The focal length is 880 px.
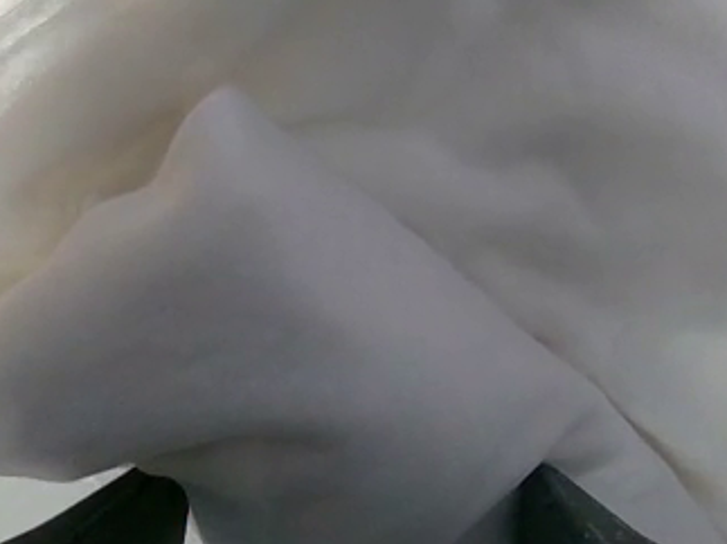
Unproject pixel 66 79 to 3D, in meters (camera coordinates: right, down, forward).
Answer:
(-0.043, -0.027, 0.132)

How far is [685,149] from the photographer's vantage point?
144 mm

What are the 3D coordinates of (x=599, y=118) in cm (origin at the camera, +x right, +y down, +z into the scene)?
(3.7, -2.4, 14.1)

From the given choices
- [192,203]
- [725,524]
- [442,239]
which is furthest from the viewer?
[725,524]

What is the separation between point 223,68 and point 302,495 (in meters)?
0.067

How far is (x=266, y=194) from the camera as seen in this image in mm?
127

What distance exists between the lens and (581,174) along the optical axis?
5.72 inches

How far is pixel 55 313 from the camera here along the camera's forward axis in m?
0.128

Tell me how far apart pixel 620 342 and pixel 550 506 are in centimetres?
4.6

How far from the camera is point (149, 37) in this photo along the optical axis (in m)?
0.128

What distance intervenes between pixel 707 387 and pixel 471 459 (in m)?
0.053

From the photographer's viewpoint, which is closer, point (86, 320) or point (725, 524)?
point (86, 320)

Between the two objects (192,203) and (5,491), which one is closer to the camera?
(192,203)

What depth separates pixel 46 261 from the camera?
13.1cm

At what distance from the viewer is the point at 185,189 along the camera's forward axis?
12.6 cm

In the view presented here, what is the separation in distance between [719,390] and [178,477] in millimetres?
101

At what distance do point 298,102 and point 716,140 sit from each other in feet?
0.221

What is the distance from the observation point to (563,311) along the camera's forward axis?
6.10 inches

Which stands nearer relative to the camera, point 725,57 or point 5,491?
point 725,57

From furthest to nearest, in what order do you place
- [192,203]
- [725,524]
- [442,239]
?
[725,524] > [442,239] > [192,203]

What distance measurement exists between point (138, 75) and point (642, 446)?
10.9cm

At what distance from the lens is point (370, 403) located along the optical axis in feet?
0.446

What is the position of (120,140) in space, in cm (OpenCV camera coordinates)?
(-3.6, -1.9, 13.6)
